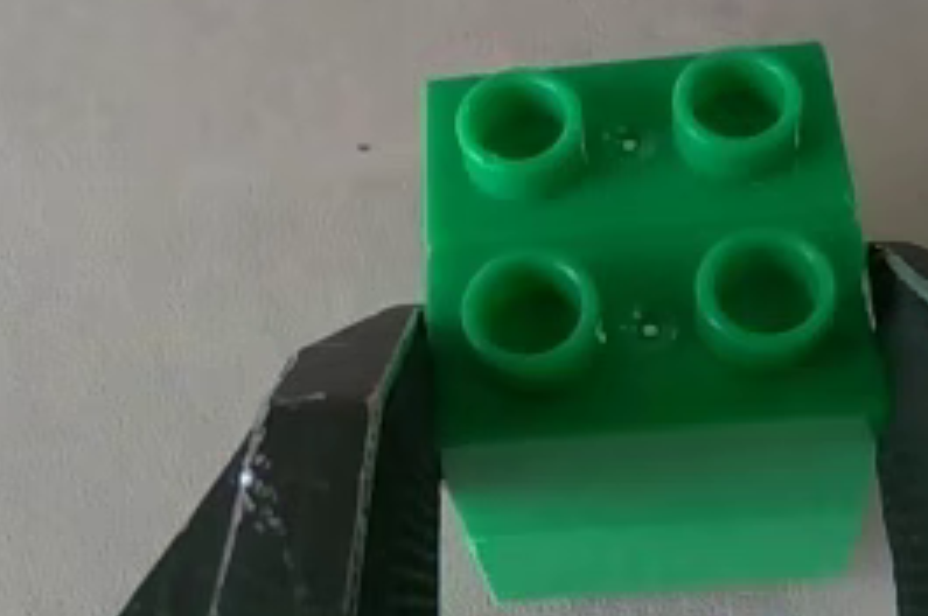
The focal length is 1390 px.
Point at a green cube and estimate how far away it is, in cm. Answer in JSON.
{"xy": [646, 257], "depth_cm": 10.3}
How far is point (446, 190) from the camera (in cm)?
11.1
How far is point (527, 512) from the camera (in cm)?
11.4
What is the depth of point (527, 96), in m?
0.111
